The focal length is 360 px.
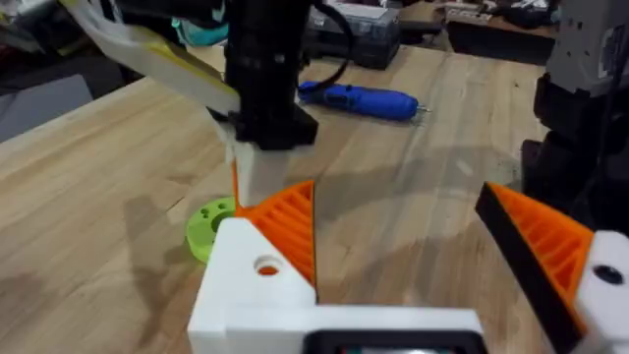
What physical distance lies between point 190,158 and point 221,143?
0.056m

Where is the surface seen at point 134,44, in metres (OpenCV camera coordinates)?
(-0.109, -0.084, 0.220)

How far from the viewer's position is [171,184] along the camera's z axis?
0.455m

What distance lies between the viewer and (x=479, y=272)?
359 mm

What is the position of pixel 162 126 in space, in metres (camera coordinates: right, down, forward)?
(-0.237, -0.086, 0.570)

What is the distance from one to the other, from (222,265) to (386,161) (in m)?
0.412

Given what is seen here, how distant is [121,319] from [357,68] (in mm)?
665

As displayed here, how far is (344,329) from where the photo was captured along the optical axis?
98mm

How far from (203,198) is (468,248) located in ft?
1.011

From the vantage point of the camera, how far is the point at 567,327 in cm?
10.3

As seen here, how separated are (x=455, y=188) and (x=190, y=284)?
340 millimetres

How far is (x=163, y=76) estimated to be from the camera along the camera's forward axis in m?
0.228

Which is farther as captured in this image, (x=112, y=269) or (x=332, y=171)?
(x=332, y=171)

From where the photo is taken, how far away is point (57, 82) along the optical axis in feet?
4.339

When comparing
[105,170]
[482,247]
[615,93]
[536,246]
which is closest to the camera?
[536,246]

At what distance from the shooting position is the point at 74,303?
31.9 centimetres

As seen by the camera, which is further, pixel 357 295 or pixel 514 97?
pixel 514 97

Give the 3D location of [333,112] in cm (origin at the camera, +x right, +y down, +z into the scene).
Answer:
(3.8, -11.8, 62.1)

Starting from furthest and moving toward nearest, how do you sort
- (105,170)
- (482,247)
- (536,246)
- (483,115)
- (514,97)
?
1. (514,97)
2. (483,115)
3. (105,170)
4. (482,247)
5. (536,246)

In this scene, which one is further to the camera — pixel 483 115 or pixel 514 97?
pixel 514 97

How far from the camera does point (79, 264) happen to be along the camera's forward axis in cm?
35.4

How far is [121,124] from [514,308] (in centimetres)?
58.6

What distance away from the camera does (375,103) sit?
58.8 centimetres
